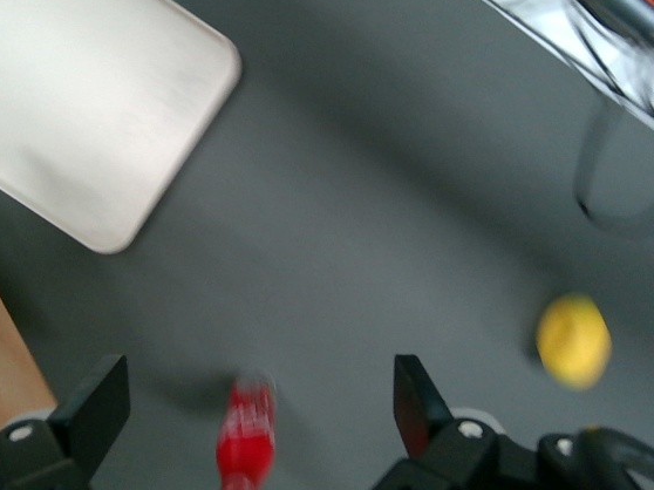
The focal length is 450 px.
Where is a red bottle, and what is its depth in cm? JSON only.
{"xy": [246, 434], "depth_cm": 40.8}
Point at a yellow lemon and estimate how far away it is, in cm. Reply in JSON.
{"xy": [574, 344], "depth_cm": 45.6}
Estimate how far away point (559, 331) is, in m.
0.475
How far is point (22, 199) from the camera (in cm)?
49.7
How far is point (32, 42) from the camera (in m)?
0.485
